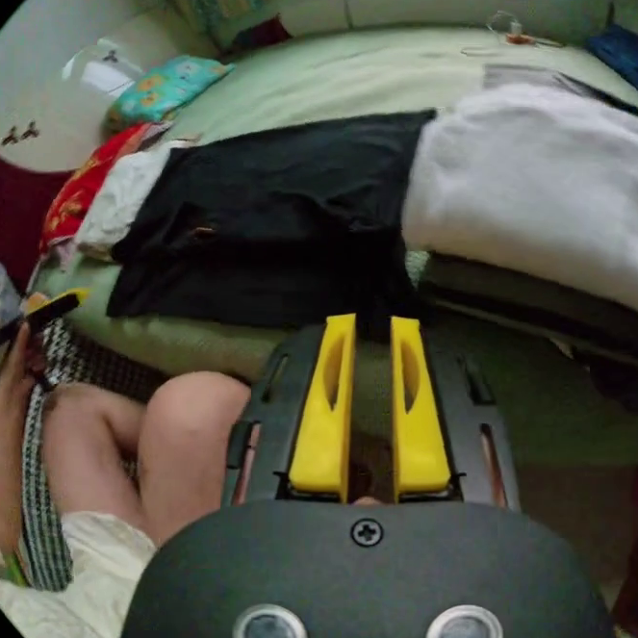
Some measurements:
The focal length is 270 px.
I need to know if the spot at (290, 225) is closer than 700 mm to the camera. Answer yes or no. Yes.
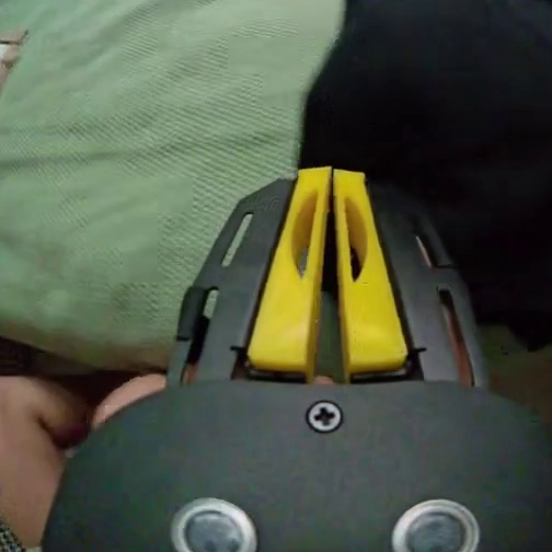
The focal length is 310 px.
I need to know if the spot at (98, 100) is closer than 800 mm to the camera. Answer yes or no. Yes.
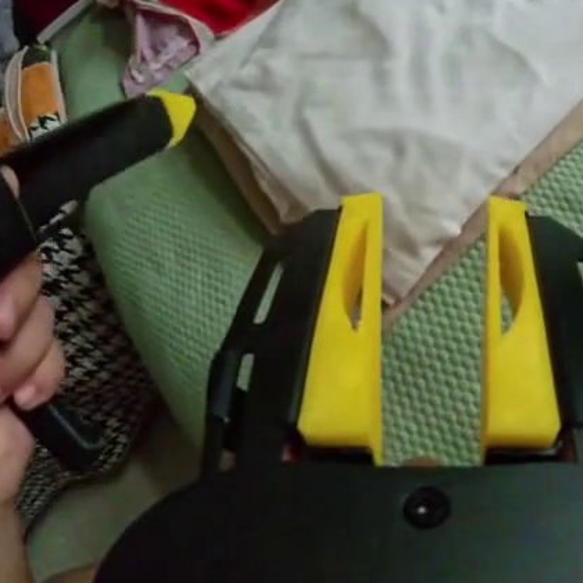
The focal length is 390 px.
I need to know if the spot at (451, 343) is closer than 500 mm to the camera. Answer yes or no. Yes.
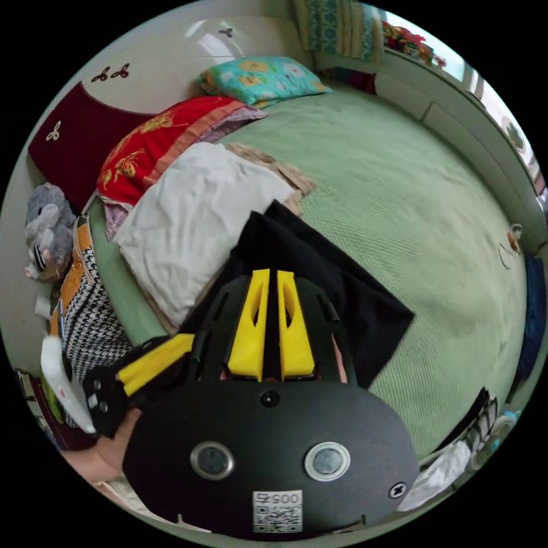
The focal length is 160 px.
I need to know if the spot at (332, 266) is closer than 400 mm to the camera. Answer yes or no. Yes.
